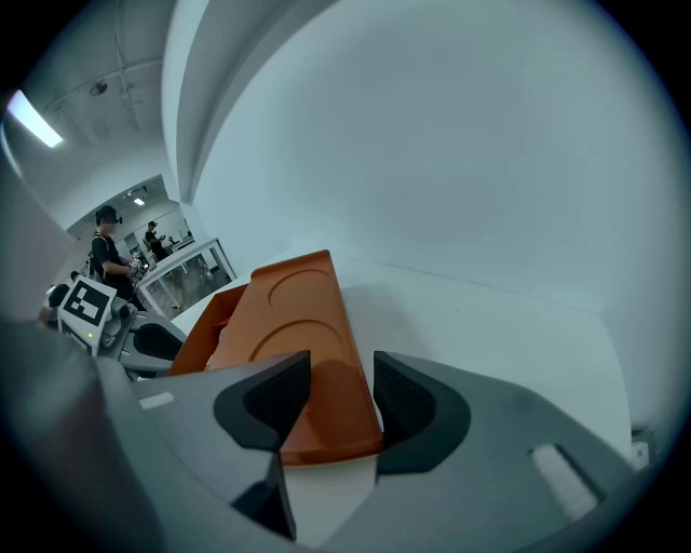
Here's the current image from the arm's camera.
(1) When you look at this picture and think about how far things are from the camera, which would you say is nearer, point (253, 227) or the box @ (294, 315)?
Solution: It looks like the box @ (294, 315) is nearer.
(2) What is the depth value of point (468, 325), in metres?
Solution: Roughly 0.184 m.
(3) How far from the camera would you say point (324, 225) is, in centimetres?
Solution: Roughly 40.5 cm from the viewpoint.
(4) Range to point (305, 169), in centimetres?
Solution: The camera is 34.1 cm from point (305, 169).
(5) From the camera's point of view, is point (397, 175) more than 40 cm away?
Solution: no
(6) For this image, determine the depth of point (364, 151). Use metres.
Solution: Its depth is about 0.244 m.
